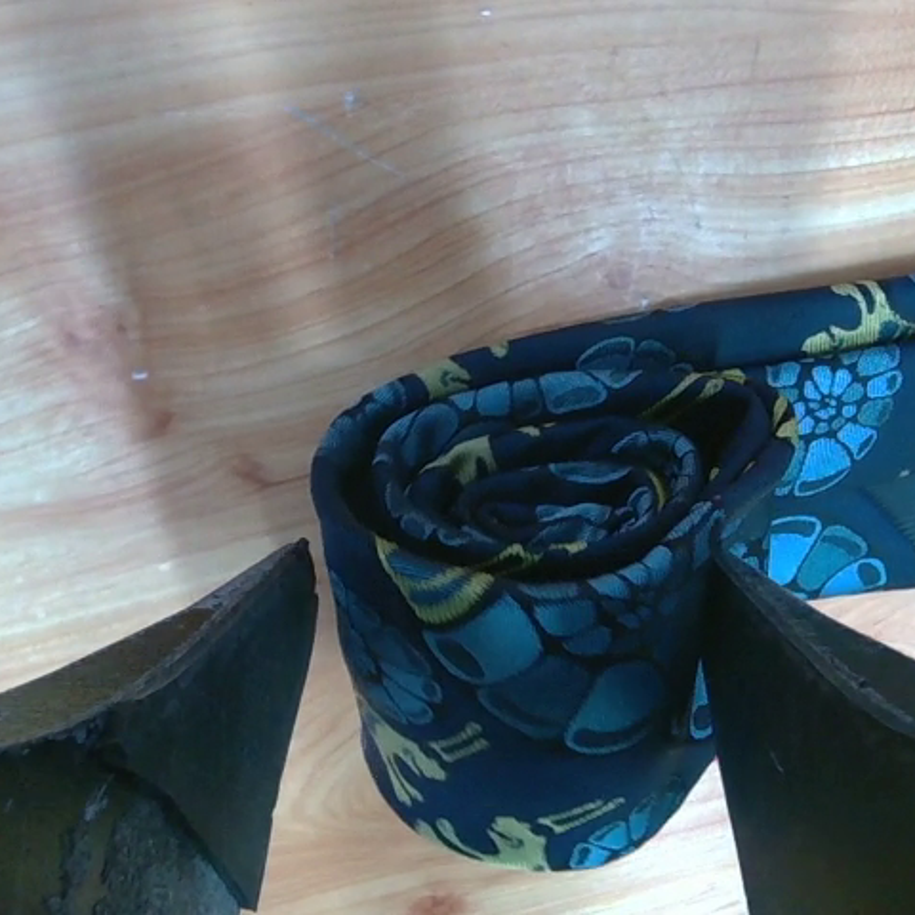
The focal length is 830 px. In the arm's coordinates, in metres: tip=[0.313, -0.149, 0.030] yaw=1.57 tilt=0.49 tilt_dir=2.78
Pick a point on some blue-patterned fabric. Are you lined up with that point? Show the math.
Blue-patterned fabric: at (837, 424)
Where the gripper would land: (504, 561)
Error right in the picture ≈ 0.069 m
Error up in the picture ≈ 0.019 m
Picture right, in the arm's axes = (cos(yaw), sin(yaw)) = (cos(1.57), sin(1.57)) = (0.001, 1.000)
Picture up, in the arm's axes = (-sin(yaw), cos(yaw)) = (-1.000, 0.001)
Move = error right * picture right + error up * picture up = 0.069 * (0.001, 1.000) + 0.019 * (-1.000, 0.001) = (-0.019, 0.069) m
Target = tip + move = (0.313, -0.149) + (-0.019, 0.069) = (0.294, -0.080) m
Length of the move = sqrt((-0.019)^2 + 0.069^2) = 0.072 m
Lined up (within 0.02 m)? 0.072 >= 0.02, so no
